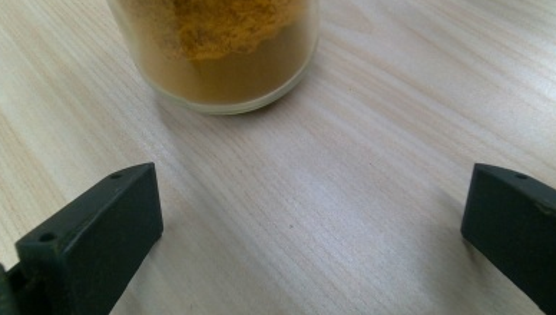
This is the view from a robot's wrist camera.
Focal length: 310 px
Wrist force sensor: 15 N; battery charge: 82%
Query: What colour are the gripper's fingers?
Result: The gripper's fingers are black.
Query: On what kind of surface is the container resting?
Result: It is resting on a light surface with a wood-grain pattern.
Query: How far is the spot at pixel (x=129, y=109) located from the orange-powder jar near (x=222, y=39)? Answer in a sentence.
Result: The distance separating the spot at pixel (x=129, y=109) and the orange-powder jar near (x=222, y=39) is roughly 3.0 inches.
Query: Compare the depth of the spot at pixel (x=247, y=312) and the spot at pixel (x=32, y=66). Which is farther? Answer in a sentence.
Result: Of the spot at pixel (x=247, y=312) and the spot at pixel (x=32, y=66), the more remote from the camera is the spot at pixel (x=32, y=66).
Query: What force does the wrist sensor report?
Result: It reports 15 N.
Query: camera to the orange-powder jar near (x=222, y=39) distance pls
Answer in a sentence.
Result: From the viewpoint of this photo, the orange-powder jar near (x=222, y=39) is 4.7 inches away.
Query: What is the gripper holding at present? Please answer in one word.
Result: Nothing
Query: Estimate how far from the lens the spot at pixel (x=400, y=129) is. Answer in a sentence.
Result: The range from the camera to the spot at pixel (x=400, y=129) is 6.0 inches.
